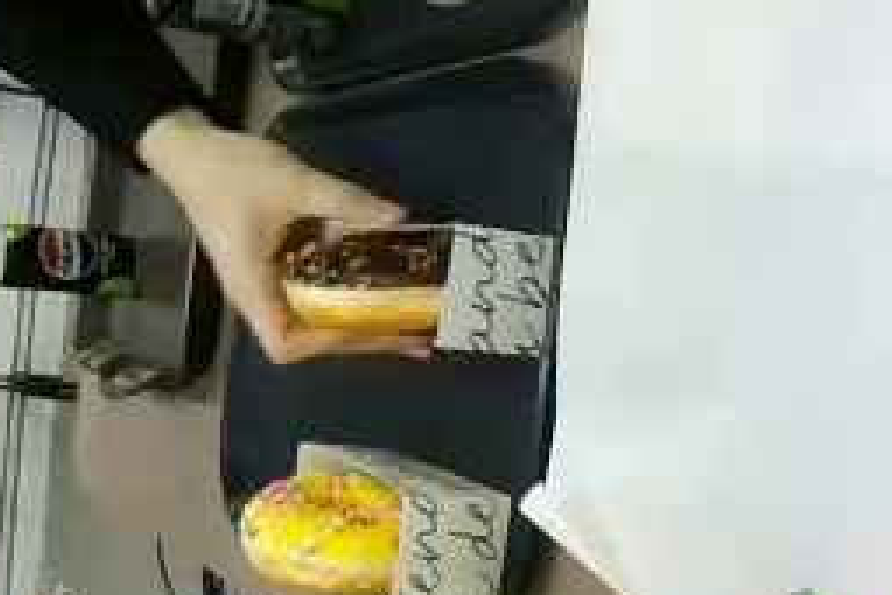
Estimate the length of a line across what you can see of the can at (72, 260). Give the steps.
Physical size ≈ 10.7 cm
Edges: (6, 254), (138, 267)
Size in the image = sqrt((138 - 6)^2 + (267 - 254)^2) = 133 px
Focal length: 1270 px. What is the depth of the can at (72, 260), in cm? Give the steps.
Depth = focal length * physical size / size in the image = 1270 * 10.7 / 133 = 102.2 cm
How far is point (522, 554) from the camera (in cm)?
52.6
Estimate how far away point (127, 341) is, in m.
1.014
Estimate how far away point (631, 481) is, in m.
0.432
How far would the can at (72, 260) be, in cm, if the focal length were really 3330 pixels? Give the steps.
Depth = focal length * physical size / size in the image = 3330 * 10.7 / 133 = 267.9 cm
